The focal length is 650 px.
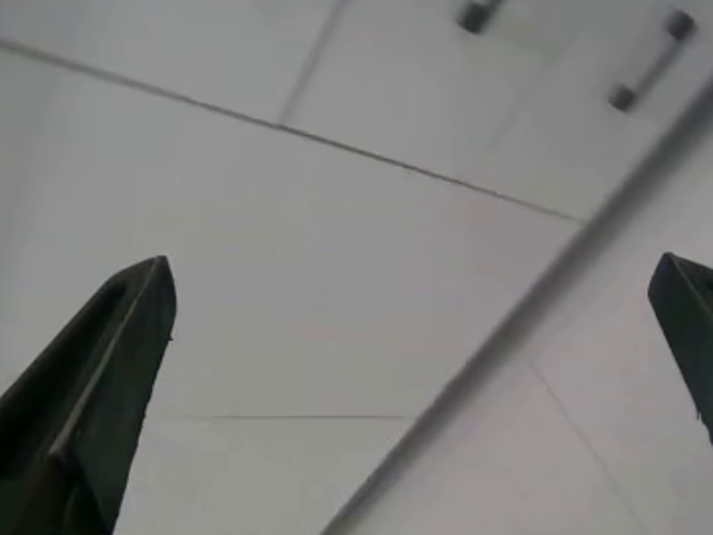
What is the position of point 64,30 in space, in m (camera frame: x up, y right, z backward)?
(0.162, -0.201, -0.465)

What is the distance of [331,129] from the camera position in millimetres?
592

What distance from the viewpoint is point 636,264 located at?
0.884 m

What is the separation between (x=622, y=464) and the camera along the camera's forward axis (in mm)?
847

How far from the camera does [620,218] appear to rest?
2.979ft

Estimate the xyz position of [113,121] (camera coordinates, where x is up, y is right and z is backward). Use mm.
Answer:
(112, -188, -520)

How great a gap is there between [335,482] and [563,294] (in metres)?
0.460

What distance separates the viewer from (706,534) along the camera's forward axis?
0.748 meters

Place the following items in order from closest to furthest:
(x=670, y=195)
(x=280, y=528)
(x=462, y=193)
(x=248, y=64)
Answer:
(x=248, y=64) < (x=462, y=193) < (x=670, y=195) < (x=280, y=528)

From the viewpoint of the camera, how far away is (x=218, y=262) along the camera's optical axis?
64.7 centimetres

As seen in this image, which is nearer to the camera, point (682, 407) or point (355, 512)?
point (682, 407)

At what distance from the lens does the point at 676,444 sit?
2.613 feet

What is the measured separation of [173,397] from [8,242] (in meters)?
0.273

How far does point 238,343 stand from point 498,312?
0.349m

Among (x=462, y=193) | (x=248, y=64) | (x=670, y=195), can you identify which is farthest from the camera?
(x=670, y=195)

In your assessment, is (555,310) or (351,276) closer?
(351,276)

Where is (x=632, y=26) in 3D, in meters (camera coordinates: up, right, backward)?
(0.227, 0.261, -0.630)

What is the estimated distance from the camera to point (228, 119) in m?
0.552

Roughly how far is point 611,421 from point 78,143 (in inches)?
28.76

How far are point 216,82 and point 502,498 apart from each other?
30.07 inches

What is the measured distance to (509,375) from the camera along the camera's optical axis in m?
1.026

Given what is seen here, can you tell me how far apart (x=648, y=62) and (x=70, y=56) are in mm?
534

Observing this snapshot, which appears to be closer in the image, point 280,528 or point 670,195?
point 670,195
